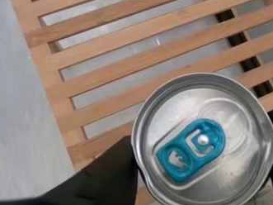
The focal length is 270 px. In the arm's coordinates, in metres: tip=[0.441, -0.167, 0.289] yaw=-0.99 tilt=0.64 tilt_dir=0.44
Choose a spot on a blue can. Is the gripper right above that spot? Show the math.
Blue can: pixel (203, 145)
Going straight down, the gripper lands at: (203, 153)
Offset right in the image ~ -0.003 m
Offset up in the image ~ 0.001 m
Image right, in the arm's axes = (cos(yaw), sin(yaw)) = (cos(-0.99), sin(-0.99)) = (0.549, -0.836)
Image up, in the arm's axes = (-sin(yaw), cos(yaw)) = (0.836, 0.549)
Move = offset right * image right + offset up * image up = -0.003 * (0.549, -0.836) + 0.001 * (0.836, 0.549) = (-0.001, 0.003) m
Target = tip + move = (0.441, -0.167) + (-0.001, 0.003) = (0.440, -0.164) m
Distance to move = sqrt((-0.001)**2 + 0.003**2) = 0.003 m
Lined up (within 0.02 m)? 0.003 < 0.02, so yes
